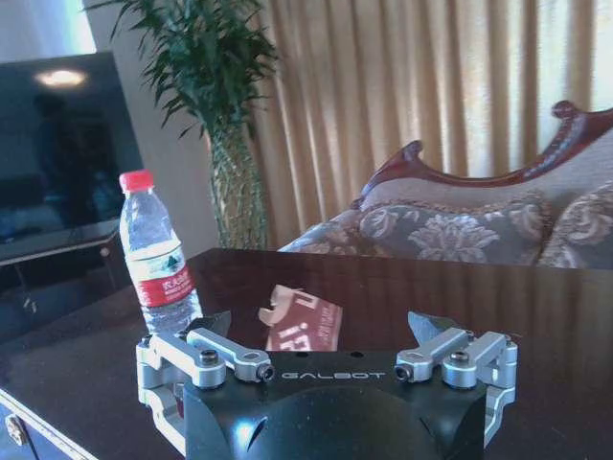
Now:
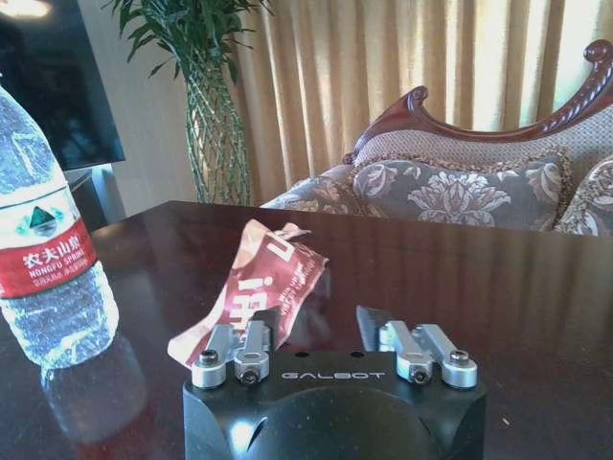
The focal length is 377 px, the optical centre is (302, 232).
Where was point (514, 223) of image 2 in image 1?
[503, 258]
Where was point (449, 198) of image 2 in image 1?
[445, 238]
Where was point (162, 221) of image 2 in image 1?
[210, 262]
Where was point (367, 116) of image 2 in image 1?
[372, 164]
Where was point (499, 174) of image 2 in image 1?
[487, 215]
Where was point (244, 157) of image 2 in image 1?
[262, 205]
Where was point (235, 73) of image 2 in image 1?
[252, 132]
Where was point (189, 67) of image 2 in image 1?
[213, 130]
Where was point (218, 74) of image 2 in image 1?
[238, 134]
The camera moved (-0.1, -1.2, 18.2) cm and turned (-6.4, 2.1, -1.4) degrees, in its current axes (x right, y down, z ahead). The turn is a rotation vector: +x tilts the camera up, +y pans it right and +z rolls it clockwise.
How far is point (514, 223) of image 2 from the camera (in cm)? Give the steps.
Same point in image 1: (503, 258)
Lens distortion: small
Corrected for the turn = (503, 258) rotated by (6.4, -2.1, 1.4) degrees = (485, 220)
Shift in x = 485 - 514 = -29 px
Pixels from centre = 485 - 302 = 183 px
Depth = (focal length * move right - pixels from centre * move ahead) / shift = (377 * (-0.1) - 183 * 18.2) / (-29) = (-37.7 - 3330.6) / (-29) = -3368.3 / (-29) = 116.1 cm
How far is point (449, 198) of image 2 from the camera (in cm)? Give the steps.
Same point in image 1: (445, 238)
Lens distortion: small
Corrected for the turn = (445, 238) rotated by (6.4, -2.1, 1.4) degrees = (430, 199)
Shift in x = 430 - 449 = -19 px
Pixels from centre = 430 - 302 = 128 px
Depth = (focal length * move right - pixels from centre * move ahead) / shift = (377 * (-0.1) - 128 * 18.2) / (-19) = (-37.7 - 2329.6) / (-19) = -2367.3 / (-19) = 124.6 cm
